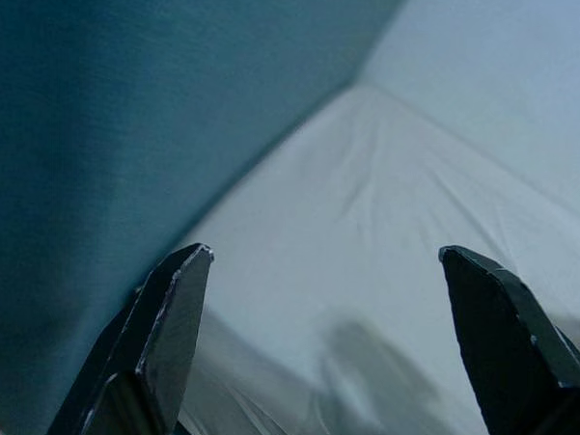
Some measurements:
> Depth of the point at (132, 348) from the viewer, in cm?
6.9 centimetres
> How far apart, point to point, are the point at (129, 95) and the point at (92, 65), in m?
0.019 metres
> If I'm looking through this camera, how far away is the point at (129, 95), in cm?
17.6 centimetres
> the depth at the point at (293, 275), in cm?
39.2 centimetres
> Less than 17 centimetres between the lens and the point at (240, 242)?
no
